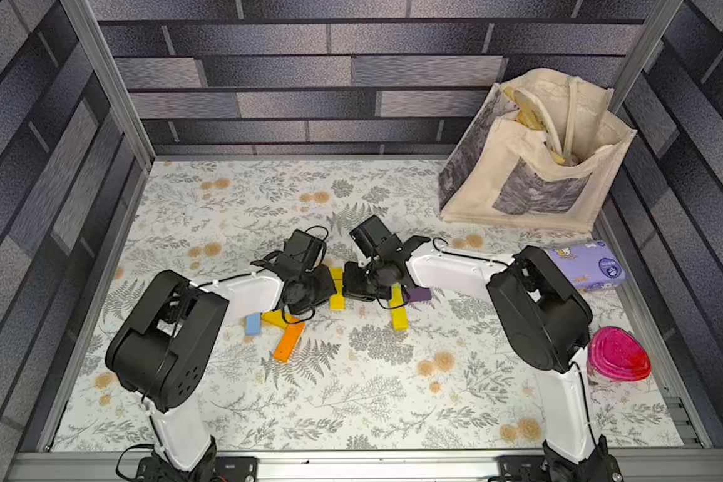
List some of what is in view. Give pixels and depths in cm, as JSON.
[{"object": "pink plastic bowl", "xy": [613, 351], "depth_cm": 79.8}, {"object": "cream canvas tote bag", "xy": [533, 154], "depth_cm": 88.6}]
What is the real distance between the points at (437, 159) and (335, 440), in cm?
74.4
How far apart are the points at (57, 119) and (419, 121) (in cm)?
82.2
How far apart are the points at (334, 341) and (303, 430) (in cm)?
17.1
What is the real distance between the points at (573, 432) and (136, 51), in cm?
109.4
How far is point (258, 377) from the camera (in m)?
0.870
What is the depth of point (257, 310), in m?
0.656
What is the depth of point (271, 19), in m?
0.971
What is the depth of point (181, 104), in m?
1.141
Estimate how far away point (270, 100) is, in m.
1.136
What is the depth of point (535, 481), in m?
0.750
